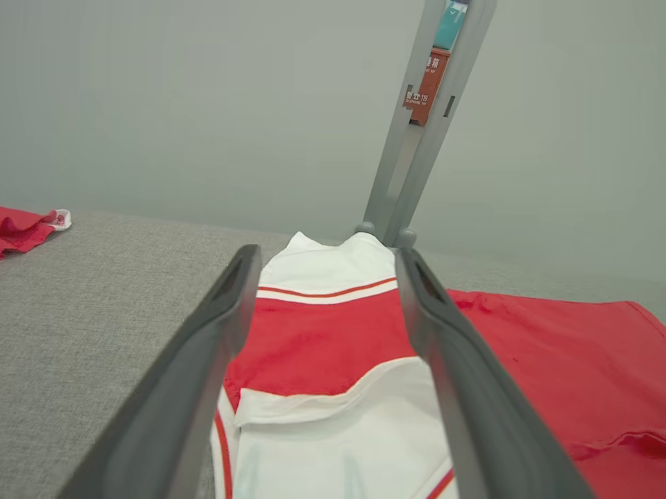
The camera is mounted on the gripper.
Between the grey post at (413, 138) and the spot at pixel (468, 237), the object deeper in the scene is the spot at pixel (468, 237).
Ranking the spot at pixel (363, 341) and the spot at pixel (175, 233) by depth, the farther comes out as the spot at pixel (175, 233).
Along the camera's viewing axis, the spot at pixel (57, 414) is 6 in out.
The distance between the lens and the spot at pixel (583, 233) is 30 in.
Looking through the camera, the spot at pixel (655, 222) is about 30 in away.
